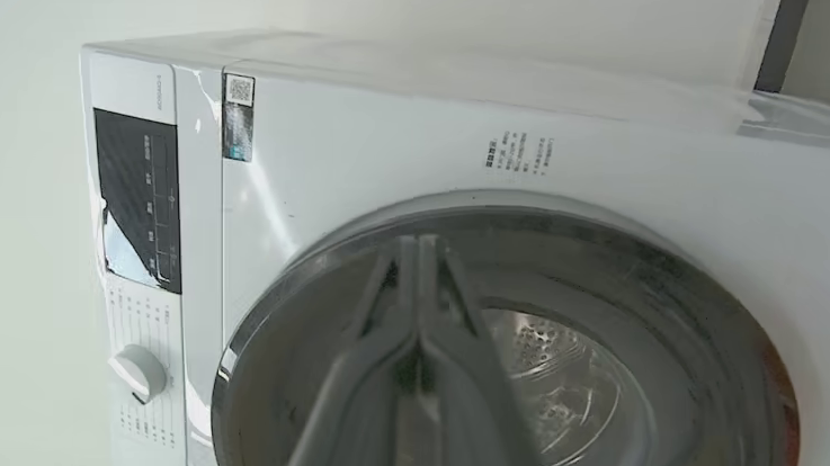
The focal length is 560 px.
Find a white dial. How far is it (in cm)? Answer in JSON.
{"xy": [135, 365], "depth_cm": 53.3}
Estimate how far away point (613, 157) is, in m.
0.406
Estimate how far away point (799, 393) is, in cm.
46.6
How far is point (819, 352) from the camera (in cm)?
45.0
